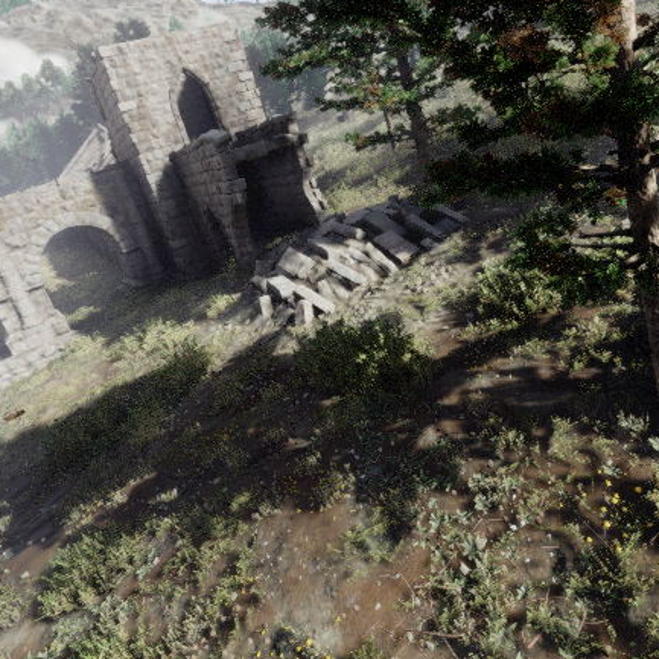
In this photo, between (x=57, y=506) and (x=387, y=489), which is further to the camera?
(x=57, y=506)

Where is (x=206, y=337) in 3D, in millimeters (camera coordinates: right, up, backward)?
(-3505, -149, -13648)

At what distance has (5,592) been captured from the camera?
770cm

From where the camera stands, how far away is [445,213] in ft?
42.3

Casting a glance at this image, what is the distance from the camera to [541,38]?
3.05 meters

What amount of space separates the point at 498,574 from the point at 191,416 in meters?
6.68

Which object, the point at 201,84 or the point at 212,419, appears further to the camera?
the point at 201,84

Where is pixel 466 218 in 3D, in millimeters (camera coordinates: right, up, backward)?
(3524, 2949, -12642)

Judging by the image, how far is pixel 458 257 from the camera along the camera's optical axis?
1116 cm

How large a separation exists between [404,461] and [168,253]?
18.2m

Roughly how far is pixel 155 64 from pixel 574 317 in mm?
18213

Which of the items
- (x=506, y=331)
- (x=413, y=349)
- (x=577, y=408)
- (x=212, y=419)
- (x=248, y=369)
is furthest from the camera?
(x=248, y=369)

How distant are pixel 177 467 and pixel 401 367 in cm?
424

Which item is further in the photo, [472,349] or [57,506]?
[57,506]

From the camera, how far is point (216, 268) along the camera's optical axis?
20335mm

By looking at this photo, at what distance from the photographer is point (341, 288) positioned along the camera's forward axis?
11.9 m

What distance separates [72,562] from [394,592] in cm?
488

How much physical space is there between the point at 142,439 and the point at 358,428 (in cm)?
491

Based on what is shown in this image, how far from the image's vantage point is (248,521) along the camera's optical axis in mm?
6857

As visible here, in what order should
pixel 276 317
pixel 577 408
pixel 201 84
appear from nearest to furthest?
pixel 577 408
pixel 276 317
pixel 201 84

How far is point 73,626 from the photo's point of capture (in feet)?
22.0

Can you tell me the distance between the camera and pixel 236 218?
15857 millimetres

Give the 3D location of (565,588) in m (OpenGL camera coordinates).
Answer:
(2.11, -2.29, -4.91)
